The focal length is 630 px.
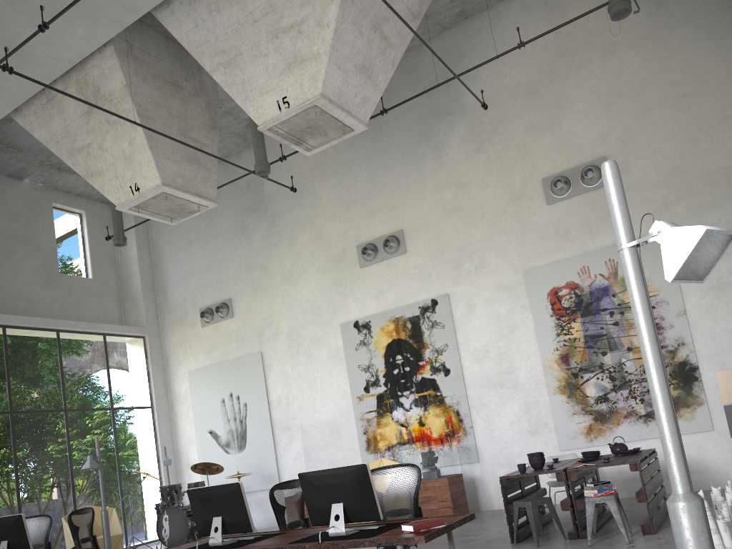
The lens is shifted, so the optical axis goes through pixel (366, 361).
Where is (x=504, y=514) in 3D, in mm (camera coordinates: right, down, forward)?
(2193, 2418, 9955)

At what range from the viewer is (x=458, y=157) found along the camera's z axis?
11213 millimetres

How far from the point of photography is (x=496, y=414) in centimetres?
1070

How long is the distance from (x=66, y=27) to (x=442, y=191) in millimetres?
6346

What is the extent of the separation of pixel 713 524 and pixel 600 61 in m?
8.88

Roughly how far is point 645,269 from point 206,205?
7102 mm

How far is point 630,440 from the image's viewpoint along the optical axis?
31.4 feet

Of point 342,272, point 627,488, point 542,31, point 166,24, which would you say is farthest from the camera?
point 342,272

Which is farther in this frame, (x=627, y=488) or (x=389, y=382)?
(x=389, y=382)

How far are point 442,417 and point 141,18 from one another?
26.8 ft

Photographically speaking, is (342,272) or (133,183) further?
(342,272)

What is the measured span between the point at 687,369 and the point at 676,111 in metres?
3.87

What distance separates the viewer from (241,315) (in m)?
14.4

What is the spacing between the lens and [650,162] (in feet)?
31.4

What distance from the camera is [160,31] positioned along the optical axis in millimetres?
10238

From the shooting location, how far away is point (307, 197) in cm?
1295

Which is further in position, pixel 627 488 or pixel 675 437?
pixel 627 488

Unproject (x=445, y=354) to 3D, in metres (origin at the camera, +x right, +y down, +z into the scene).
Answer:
(1.42, -0.12, 11.20)

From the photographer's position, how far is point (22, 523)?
7.57 meters

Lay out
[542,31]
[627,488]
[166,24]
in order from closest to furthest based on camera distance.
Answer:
[166,24] < [627,488] < [542,31]

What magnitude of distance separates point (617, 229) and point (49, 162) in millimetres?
14588

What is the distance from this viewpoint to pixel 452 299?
11.2m

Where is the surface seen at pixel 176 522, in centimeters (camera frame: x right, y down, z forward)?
(-367, 311, 1214)
